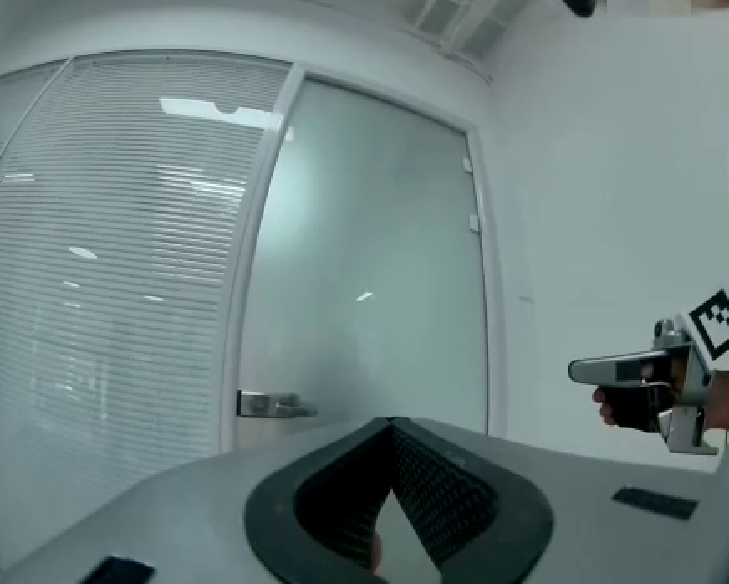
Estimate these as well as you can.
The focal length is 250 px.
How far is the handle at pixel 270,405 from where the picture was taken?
about 24.9 in
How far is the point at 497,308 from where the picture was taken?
about 36.1 in
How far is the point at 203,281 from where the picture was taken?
about 24.0 in
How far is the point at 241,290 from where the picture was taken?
about 25.2 in
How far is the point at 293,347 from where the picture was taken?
about 27.1 in
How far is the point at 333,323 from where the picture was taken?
about 29.1 in
